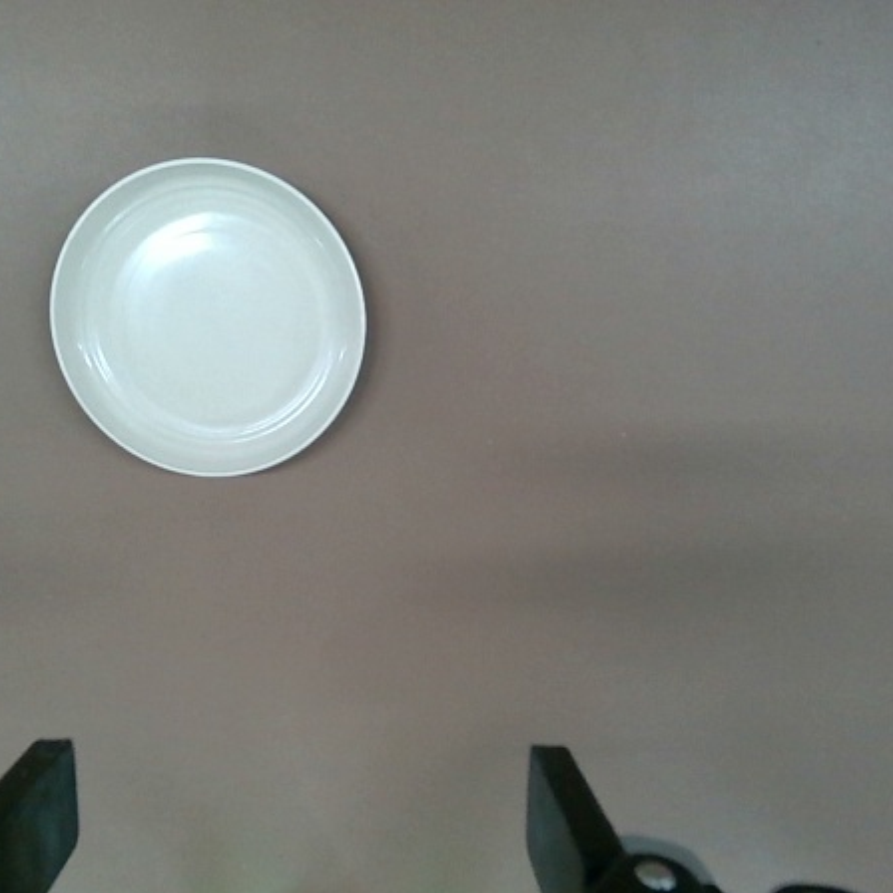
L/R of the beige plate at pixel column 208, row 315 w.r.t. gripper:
Left.
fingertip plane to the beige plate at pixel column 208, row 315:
14.2 inches.
